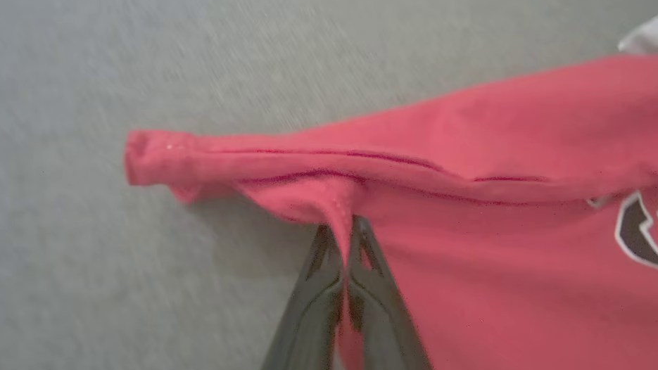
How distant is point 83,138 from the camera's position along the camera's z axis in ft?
0.44

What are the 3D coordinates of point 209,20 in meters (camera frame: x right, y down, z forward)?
(-0.063, -0.087, 0.186)

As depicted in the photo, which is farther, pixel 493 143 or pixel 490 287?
pixel 493 143

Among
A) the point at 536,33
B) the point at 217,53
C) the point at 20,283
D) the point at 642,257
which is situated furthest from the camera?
the point at 536,33

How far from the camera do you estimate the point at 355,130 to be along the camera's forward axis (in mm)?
134

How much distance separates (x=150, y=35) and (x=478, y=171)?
0.547 feet

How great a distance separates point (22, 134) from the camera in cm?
13.3

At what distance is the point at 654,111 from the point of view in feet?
0.46

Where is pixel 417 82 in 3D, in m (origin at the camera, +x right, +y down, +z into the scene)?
(0.046, -0.053, 0.176)

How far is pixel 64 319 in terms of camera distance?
100 mm

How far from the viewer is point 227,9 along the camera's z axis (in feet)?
0.64

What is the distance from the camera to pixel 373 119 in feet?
0.47

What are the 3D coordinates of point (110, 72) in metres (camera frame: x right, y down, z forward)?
(-0.097, -0.050, 0.156)

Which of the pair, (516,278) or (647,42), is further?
(647,42)

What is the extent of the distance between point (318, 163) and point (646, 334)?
13.5 cm

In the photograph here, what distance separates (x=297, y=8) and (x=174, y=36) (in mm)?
71

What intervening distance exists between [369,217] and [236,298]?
0.170ft

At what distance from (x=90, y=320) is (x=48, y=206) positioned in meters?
0.04

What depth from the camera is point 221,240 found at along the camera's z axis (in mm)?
119

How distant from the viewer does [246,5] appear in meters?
0.20

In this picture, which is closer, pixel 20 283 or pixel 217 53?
pixel 20 283

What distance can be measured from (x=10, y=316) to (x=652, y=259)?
23.0 cm

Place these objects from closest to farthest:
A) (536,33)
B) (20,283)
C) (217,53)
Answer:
(20,283) → (217,53) → (536,33)
